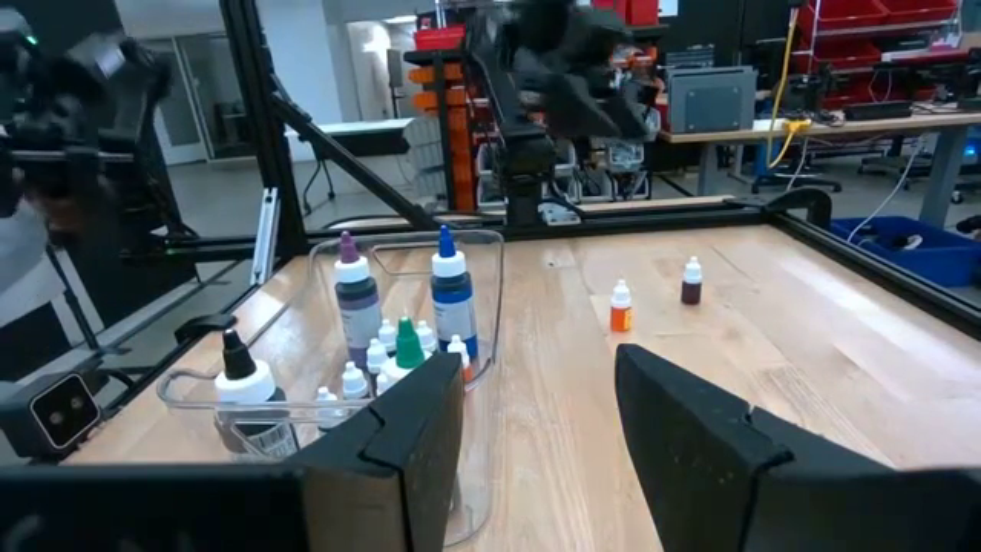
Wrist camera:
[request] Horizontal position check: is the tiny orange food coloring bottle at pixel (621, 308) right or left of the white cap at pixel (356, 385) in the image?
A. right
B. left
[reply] A.
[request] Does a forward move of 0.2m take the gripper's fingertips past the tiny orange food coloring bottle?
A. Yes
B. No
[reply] B.
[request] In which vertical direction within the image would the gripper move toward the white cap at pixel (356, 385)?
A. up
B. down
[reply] B.
